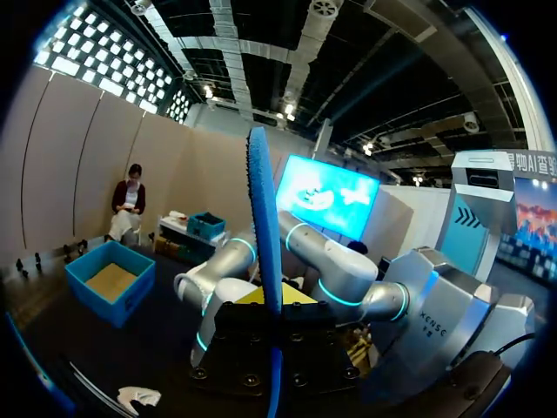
The distance from the camera to the spot at (139, 198) is 1.8 m.
The spot at (331, 218) lies at roughly 1.9 m from the camera.
By my estimate, the spot at (408, 275) is 0.4 m from the camera.
The depth of the spot at (331, 92) is 4.3 m.
Comparing the spot at (160, 135) with the spot at (172, 205), the nearer to the camera is the spot at (160, 135).
The distance between the lens and the spot at (325, 114) is 5.5 m.
